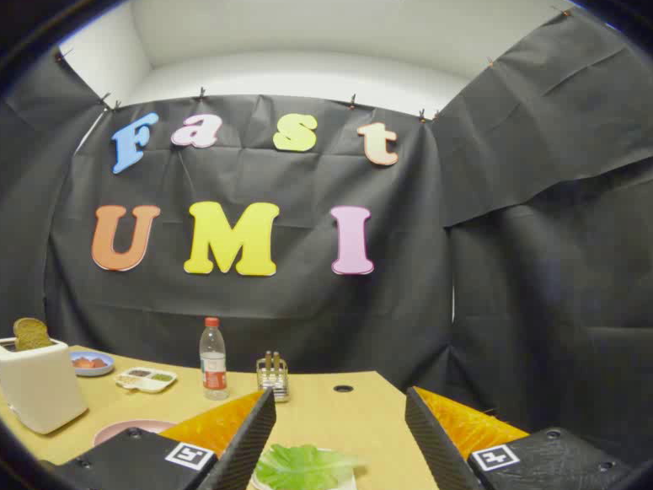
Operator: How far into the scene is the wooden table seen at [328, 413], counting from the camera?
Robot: The camera is 482 mm from the wooden table seen at [328, 413].
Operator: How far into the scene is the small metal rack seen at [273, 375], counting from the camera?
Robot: The camera is 559 mm from the small metal rack seen at [273, 375].
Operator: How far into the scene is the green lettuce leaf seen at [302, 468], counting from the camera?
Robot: The camera is 226 mm from the green lettuce leaf seen at [302, 468].
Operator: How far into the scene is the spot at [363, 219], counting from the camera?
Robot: The camera is 1110 mm from the spot at [363, 219].
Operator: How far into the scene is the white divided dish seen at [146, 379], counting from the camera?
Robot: The camera is 525 mm from the white divided dish seen at [146, 379].
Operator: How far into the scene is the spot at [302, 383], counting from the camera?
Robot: The camera is 691 mm from the spot at [302, 383].
